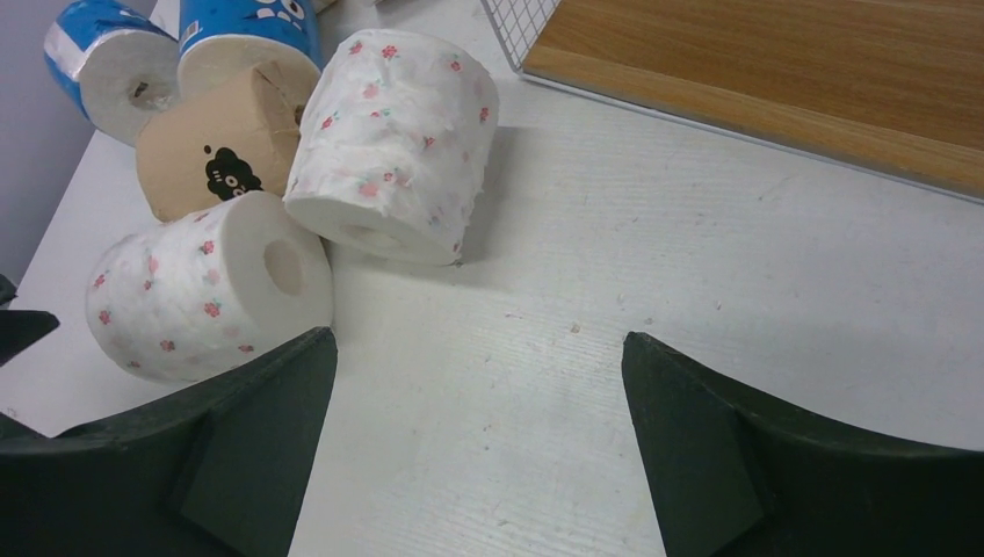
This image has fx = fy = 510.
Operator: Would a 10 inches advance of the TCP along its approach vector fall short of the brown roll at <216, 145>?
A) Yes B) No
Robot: B
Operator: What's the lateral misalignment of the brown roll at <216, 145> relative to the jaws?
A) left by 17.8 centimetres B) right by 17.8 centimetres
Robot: A
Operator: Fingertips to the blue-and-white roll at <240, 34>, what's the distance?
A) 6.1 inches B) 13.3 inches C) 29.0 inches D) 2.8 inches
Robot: B
